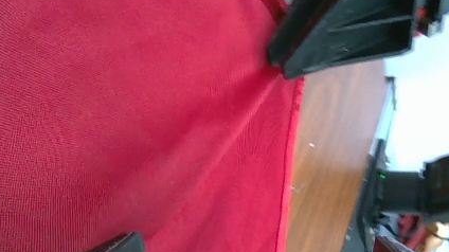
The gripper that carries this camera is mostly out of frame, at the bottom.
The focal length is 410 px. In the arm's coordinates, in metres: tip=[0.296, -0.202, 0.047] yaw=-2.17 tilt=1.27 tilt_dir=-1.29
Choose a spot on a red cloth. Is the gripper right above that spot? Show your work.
Red cloth: at (109, 102)
Where the gripper would land: (157, 233)
Offset right in the picture: about -0.026 m
Offset up in the picture: about 0.049 m
Picture right, in the arm's axes = (cos(yaw), sin(yaw)) = (cos(-2.17), sin(-2.17)) = (-0.564, -0.826)
Picture up, in the arm's axes = (-sin(yaw), cos(yaw)) = (0.826, -0.564)
Move = offset right * picture right + offset up * picture up = -0.026 * (-0.564, -0.826) + 0.049 * (0.826, -0.564) = (0.055, -0.006) m
Target = tip + move = (0.296, -0.202) + (0.055, -0.006) = (0.351, -0.208) m
Distance to move = sqrt(0.055^2 + (-0.006)^2) = 0.055 m
Lined up (within 0.02 m)? 0.055 >= 0.02, so no
